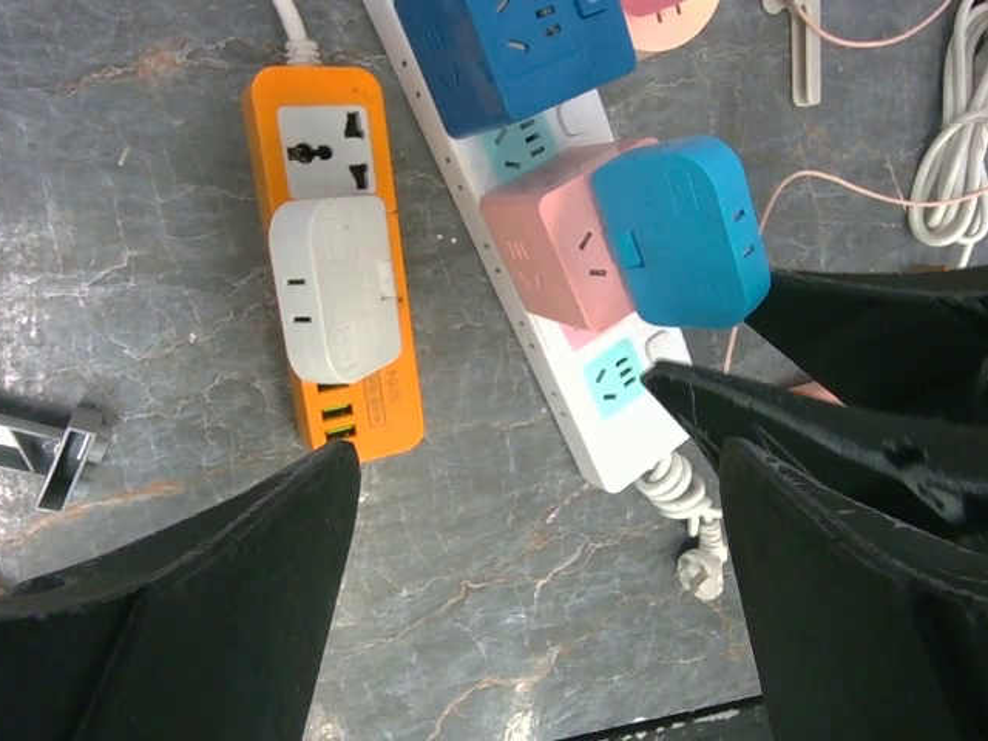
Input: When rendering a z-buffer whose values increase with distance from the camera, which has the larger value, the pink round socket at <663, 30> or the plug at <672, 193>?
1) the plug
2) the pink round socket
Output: 2) the pink round socket
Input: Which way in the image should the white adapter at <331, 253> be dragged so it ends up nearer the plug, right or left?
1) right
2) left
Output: 1) right
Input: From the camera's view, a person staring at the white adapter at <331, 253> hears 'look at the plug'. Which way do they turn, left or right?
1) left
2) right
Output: 2) right
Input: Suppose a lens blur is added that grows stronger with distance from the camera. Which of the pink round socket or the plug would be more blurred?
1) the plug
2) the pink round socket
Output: 2) the pink round socket
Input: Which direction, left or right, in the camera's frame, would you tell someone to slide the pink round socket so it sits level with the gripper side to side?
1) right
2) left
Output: 2) left
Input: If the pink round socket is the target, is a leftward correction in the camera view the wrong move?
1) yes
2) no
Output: 1) yes
